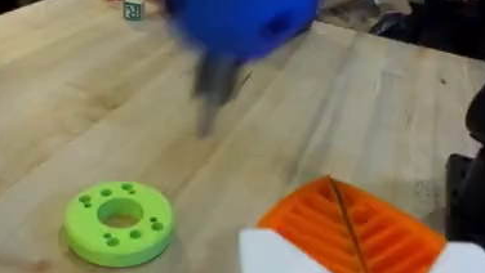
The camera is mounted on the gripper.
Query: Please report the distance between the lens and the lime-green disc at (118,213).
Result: around 40.8 cm
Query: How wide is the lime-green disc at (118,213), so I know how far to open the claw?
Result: around 8.5 cm
